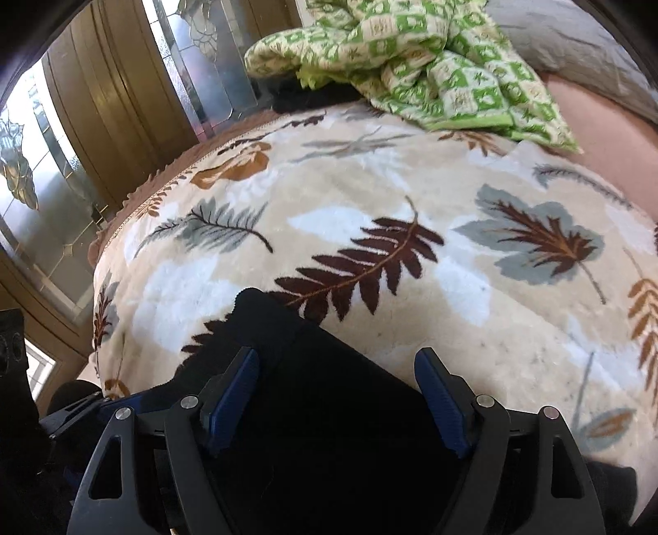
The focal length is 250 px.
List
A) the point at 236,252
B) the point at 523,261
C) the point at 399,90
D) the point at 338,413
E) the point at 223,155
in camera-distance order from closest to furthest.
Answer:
the point at 338,413
the point at 523,261
the point at 236,252
the point at 399,90
the point at 223,155

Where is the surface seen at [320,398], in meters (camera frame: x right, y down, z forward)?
(-0.007, 0.058, 0.118)

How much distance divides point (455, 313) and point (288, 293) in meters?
0.107

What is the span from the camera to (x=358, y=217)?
195mm

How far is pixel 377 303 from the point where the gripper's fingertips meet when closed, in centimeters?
4.2

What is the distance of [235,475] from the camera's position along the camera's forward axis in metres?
0.095

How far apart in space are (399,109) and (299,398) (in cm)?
42.0

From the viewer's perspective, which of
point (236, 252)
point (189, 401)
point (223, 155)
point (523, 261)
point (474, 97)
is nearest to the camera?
point (189, 401)

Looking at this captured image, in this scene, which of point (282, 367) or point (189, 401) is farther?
point (282, 367)

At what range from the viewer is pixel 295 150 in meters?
0.318

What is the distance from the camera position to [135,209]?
348mm

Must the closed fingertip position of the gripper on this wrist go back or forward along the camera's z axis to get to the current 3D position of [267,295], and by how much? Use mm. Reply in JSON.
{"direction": "forward", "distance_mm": 27}

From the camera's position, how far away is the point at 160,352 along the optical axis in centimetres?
15.2

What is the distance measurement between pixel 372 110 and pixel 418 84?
0.333 ft

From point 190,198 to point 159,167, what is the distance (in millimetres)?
632

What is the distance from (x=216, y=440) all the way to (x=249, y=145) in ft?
1.377

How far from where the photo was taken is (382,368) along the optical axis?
0.129 meters

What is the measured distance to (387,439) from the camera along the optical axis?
103mm

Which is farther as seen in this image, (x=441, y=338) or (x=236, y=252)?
(x=236, y=252)

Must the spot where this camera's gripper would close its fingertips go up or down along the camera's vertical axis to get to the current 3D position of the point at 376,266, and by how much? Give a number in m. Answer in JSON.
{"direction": "up", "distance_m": 0.048}

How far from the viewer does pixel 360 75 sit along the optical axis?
37.1 cm

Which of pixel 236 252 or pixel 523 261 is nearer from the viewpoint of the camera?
pixel 523 261

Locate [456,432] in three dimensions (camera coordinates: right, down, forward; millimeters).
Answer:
(39, 48, 64)

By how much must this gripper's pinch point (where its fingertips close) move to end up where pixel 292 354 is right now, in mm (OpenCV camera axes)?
(-25, 2, 3)

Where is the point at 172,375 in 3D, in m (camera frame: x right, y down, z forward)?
(-0.112, 0.064, 0.140)

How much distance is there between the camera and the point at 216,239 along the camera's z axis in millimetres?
213

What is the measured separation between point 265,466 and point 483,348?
0.436 ft
